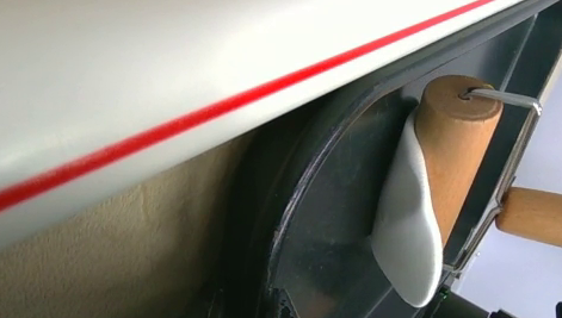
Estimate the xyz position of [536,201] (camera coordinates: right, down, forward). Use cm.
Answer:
(11.2, 1.9, 22.4)

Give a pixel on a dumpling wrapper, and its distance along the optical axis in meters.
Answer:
[411,223], 0.207 meters

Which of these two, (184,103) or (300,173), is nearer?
(184,103)

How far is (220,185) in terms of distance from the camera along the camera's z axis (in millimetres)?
128

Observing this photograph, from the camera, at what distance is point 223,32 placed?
73 mm

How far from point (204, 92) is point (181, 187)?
0.168 feet

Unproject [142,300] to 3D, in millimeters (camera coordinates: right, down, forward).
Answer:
(-34, 35, 122)

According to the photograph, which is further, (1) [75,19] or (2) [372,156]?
(2) [372,156]

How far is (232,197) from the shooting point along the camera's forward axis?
0.135 meters

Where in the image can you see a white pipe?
(59, 122)

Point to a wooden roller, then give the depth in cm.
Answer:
[458, 147], 20.2 cm

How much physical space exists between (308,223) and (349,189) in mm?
28

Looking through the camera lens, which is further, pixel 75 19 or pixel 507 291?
pixel 507 291

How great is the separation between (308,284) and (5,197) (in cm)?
16.2

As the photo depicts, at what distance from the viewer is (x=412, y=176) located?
0.684 feet

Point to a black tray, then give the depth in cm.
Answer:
(334, 218), 19.6 cm

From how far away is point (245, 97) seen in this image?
0.248 ft

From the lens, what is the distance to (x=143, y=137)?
0.207 ft

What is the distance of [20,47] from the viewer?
0.054 metres

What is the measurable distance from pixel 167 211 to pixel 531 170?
0.766 m

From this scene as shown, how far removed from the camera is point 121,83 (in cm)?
6.0
